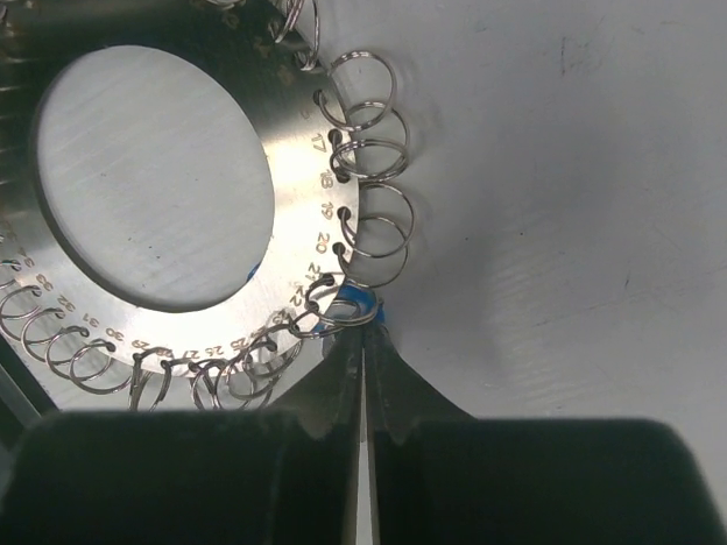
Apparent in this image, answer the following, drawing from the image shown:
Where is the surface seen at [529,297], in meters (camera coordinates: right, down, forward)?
(0.052, 0.008, 0.143)

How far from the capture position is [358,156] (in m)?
0.137

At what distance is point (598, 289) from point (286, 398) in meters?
0.103

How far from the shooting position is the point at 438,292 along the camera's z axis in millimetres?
147

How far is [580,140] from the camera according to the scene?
125 millimetres

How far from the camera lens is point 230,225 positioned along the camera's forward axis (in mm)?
151

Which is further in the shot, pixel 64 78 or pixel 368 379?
pixel 64 78

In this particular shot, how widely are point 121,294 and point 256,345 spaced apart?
54mm

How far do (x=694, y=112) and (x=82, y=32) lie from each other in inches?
6.90

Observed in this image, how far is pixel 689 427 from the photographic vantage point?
5.86 inches

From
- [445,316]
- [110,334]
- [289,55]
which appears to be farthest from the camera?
[110,334]

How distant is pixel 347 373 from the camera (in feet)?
0.325

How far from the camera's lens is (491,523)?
1.13 inches

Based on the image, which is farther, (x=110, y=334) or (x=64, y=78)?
(x=110, y=334)

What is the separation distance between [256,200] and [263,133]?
0.021m

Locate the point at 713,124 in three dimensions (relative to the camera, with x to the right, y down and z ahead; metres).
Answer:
(0.093, -0.039, 0.119)

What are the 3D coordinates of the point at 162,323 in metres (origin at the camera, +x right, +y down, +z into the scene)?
(-0.074, 0.019, 0.167)

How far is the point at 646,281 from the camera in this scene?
0.135 metres

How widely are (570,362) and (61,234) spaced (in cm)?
18.3

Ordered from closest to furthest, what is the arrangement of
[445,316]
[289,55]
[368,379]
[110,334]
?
[368,379]
[289,55]
[445,316]
[110,334]

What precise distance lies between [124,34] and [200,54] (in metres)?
0.024

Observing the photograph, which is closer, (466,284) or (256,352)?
(466,284)

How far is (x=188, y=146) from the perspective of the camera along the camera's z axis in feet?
0.475
